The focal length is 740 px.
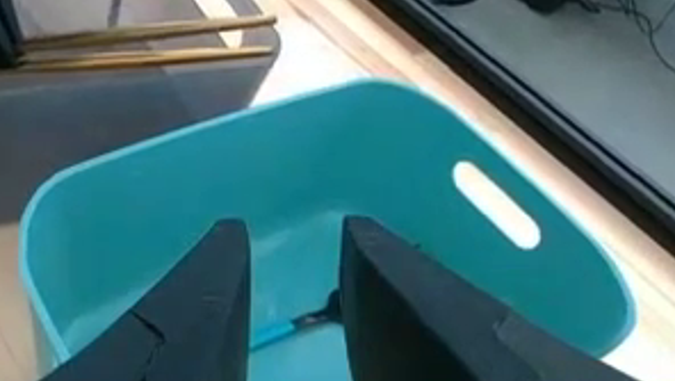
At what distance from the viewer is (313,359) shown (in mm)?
321

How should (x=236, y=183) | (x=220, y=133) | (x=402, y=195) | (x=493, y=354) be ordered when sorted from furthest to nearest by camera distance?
(x=402, y=195) > (x=236, y=183) > (x=220, y=133) > (x=493, y=354)

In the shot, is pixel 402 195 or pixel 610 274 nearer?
pixel 610 274

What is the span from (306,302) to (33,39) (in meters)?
0.175

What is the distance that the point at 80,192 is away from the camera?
0.808ft

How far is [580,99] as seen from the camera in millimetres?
2226

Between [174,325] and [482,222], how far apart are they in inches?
11.11

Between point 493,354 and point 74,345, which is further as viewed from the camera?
point 74,345

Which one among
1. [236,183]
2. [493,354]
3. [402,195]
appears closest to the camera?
[493,354]

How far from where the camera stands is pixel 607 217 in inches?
18.37

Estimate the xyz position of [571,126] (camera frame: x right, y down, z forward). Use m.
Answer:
(0.146, -0.042, 0.494)

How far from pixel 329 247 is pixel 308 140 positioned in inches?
2.32

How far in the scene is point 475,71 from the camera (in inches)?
20.13

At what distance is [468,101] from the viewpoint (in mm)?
500

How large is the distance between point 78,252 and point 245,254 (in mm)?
189

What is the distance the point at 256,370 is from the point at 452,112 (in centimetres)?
14.1

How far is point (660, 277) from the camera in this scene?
0.446 m

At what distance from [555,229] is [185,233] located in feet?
0.502

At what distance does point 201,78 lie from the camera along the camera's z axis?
1.020 ft

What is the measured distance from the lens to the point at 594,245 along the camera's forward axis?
31.3cm

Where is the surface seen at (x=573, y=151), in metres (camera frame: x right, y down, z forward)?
(0.144, -0.026, 0.486)

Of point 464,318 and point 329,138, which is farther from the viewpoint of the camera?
point 329,138

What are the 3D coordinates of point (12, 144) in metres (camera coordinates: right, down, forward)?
(-0.128, -0.017, 0.276)
